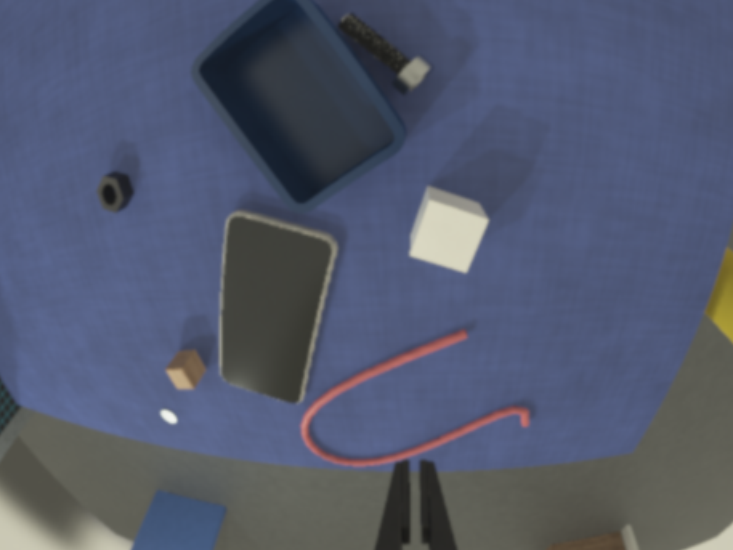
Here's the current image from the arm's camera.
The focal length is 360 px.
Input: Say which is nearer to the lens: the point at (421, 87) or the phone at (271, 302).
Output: point at (421, 87)
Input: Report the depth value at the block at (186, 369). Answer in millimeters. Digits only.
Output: 270
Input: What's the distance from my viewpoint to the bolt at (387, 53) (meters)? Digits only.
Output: 0.161
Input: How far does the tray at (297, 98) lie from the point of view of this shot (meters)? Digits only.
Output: 0.188
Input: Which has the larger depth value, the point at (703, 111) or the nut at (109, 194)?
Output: nut at (109, 194)
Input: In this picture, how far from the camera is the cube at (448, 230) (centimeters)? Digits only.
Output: 18.2
